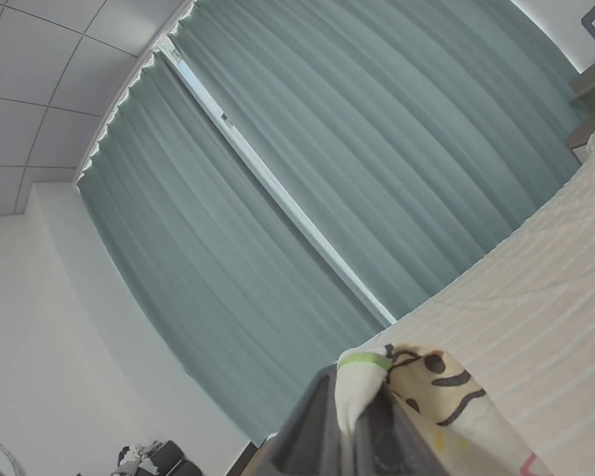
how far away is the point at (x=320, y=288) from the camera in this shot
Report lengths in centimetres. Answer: About 157.5 centimetres.
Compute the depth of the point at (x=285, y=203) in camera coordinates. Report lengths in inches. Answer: Looks like 61.1 inches.
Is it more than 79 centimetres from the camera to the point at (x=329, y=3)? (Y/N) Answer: Y
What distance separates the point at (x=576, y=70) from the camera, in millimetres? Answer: Looks like 874 millimetres.
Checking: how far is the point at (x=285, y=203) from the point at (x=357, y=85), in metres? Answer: Just about 0.758 metres.
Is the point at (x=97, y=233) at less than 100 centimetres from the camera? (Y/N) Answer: N
